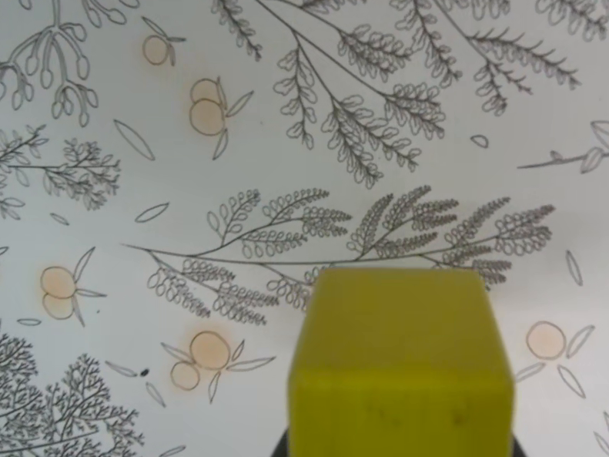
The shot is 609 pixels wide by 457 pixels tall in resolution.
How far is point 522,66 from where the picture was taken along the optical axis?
0.355 ft

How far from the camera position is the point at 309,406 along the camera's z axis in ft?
0.238

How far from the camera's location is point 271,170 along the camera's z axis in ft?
0.442

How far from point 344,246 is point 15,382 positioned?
0.372 feet

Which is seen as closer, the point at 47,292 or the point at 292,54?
the point at 292,54

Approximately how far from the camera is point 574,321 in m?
0.120

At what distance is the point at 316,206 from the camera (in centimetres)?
13.3

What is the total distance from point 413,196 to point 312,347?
0.194 feet

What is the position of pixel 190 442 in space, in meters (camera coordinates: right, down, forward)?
(-0.031, 0.056, 0.166)

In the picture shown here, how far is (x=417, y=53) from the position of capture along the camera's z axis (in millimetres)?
115

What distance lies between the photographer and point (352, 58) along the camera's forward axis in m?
0.120

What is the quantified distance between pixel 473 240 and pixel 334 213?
0.115 feet

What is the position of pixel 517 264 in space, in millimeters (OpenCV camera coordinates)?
(52, 8, 121)

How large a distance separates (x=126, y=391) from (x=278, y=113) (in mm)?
91

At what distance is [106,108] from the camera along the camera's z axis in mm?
145

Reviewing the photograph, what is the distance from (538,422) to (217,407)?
0.087m

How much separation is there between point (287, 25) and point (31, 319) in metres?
0.113

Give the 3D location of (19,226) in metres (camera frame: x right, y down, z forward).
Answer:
(-0.079, -0.002, 0.164)

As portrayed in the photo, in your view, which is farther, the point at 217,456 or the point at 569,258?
the point at 217,456

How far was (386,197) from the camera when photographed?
4.99 inches

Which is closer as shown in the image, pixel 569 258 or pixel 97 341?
pixel 569 258
